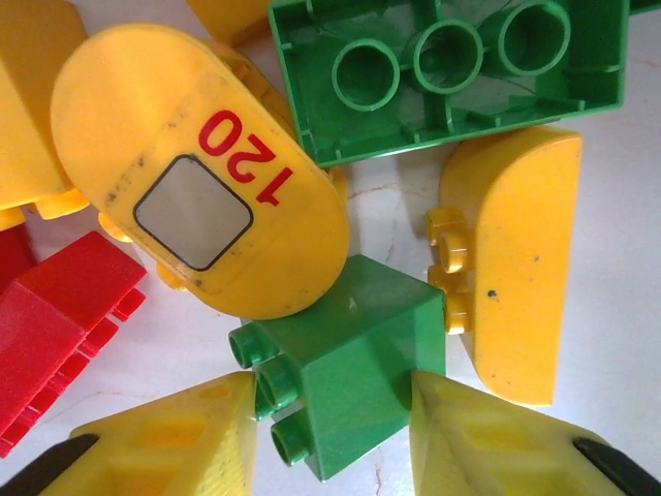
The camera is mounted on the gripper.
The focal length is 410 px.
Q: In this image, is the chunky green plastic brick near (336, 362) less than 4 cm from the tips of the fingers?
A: Yes
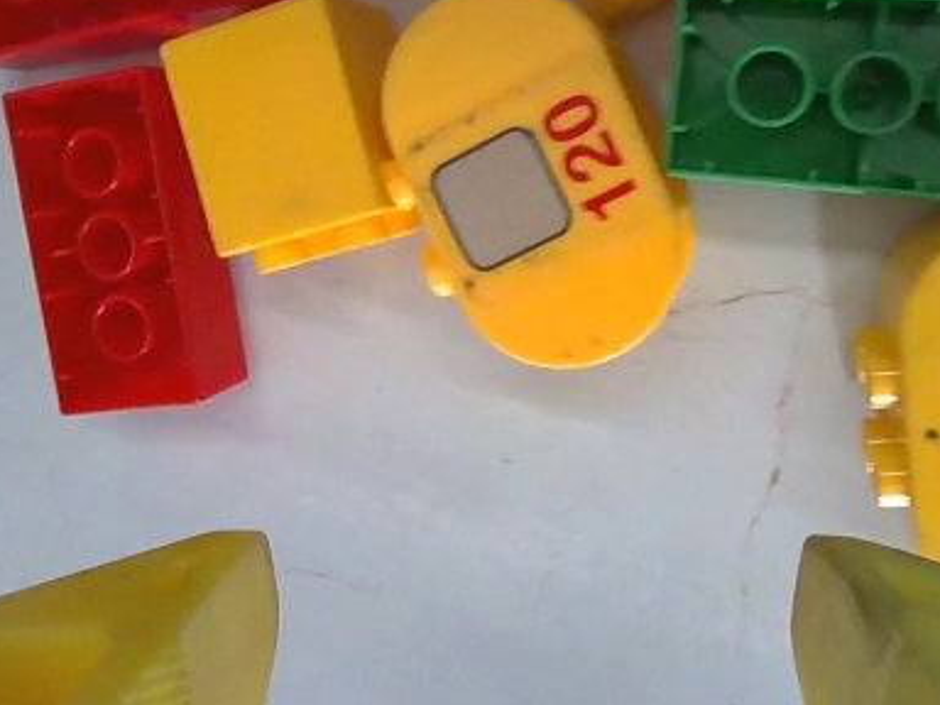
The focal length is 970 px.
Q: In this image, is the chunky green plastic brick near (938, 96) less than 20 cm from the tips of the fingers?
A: Yes
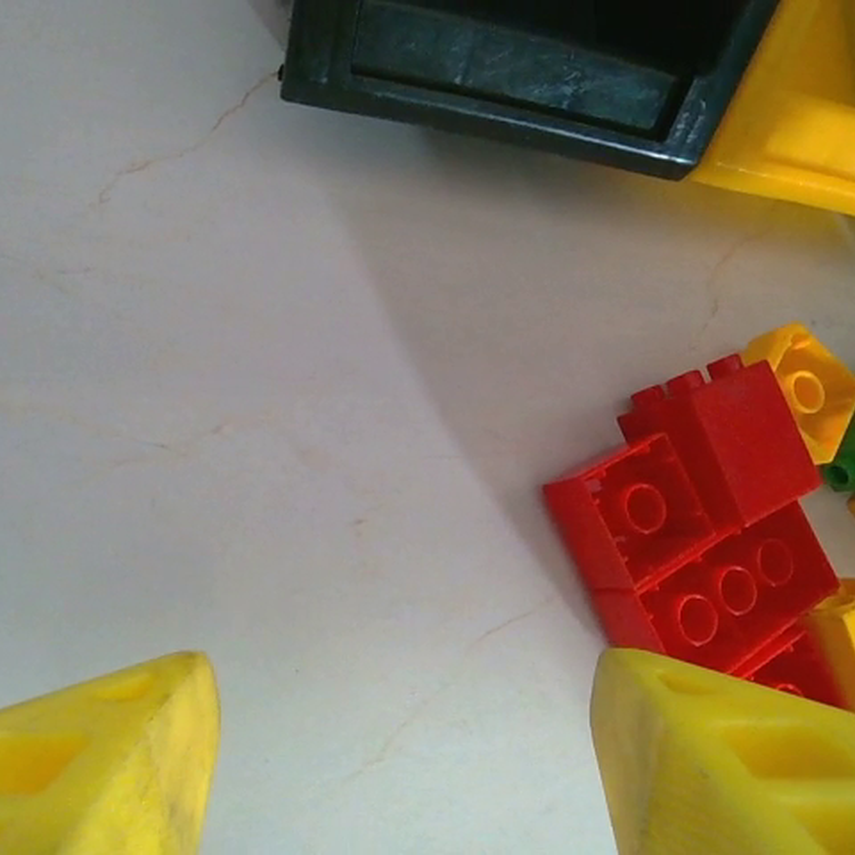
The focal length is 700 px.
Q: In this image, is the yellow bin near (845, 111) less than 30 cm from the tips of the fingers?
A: Yes
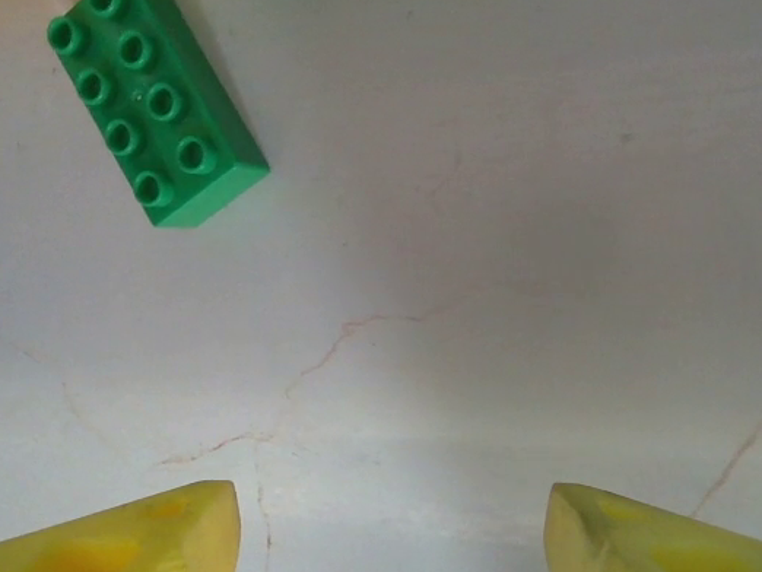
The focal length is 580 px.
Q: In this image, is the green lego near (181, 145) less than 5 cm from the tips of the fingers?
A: No
